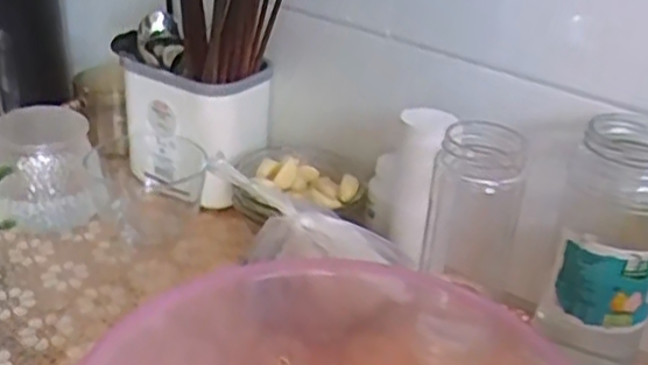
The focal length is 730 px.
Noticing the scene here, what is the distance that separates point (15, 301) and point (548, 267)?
42.4 cm

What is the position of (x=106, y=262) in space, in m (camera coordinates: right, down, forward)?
(-0.189, 0.070, 0.638)

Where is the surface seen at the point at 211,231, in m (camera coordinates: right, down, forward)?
(-0.106, 0.046, 0.689)

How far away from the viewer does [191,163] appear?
70.0 cm

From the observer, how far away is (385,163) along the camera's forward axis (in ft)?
2.050

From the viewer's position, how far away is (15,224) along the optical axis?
649mm

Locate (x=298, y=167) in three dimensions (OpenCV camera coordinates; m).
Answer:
(-0.023, -0.014, 0.669)

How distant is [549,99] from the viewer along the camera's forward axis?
0.565 meters

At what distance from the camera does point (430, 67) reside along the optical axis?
62.4 cm

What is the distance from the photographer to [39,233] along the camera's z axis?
0.665 m

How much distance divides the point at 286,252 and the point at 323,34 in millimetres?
234

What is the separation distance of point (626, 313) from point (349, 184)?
25.5cm

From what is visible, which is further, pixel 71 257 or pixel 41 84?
pixel 41 84

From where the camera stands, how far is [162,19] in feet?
2.194

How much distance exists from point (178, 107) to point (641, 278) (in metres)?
0.422

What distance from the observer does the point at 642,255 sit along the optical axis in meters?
0.474

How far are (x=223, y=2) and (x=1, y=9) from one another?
0.296m

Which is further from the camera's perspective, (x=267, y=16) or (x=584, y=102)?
(x=267, y=16)

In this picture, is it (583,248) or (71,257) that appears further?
(71,257)

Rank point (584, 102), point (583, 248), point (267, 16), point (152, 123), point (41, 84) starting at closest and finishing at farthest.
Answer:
point (583, 248) → point (584, 102) → point (267, 16) → point (152, 123) → point (41, 84)

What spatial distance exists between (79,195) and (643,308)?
48.4 centimetres

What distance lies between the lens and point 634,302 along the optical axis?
0.494 meters

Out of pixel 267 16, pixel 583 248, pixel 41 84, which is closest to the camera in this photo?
pixel 583 248
